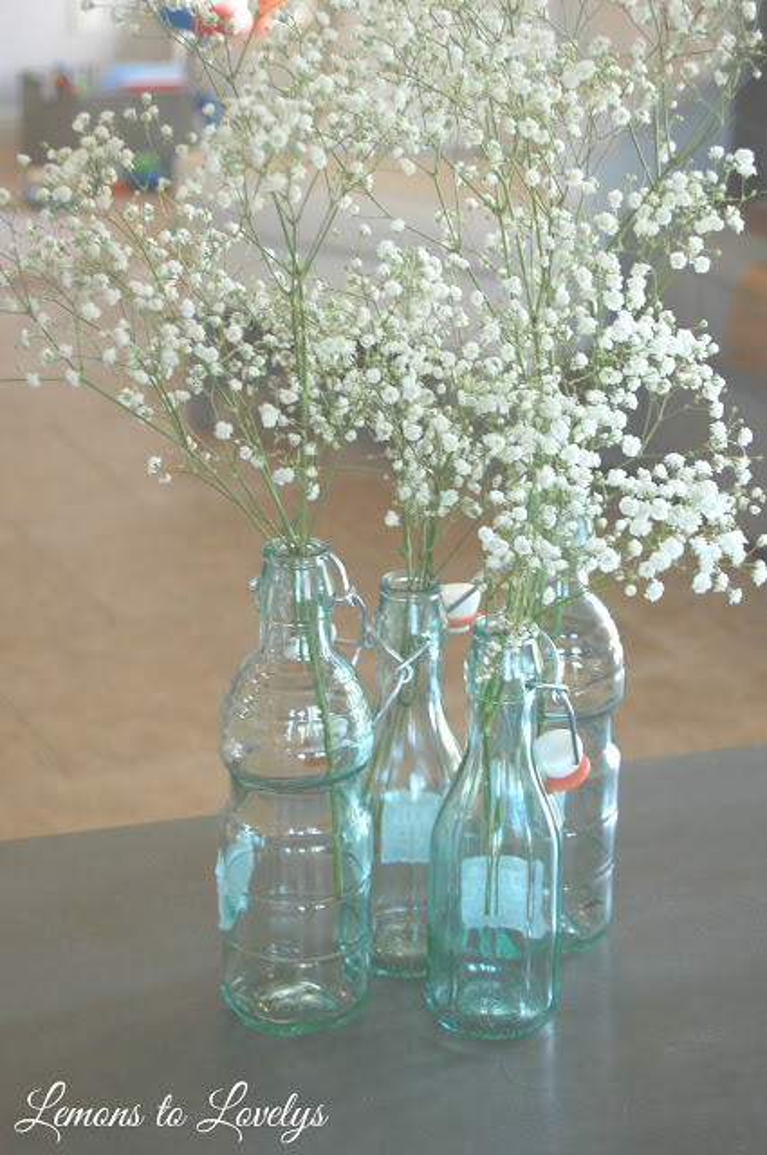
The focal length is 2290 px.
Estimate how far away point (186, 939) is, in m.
1.149
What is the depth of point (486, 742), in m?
1.028
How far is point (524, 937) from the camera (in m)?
1.058
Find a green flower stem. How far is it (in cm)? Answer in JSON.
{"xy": [325, 737], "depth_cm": 102.4}
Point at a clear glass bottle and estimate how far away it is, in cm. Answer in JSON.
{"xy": [296, 813], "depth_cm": 105.0}
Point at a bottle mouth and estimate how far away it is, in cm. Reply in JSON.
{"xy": [504, 632], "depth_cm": 100.0}
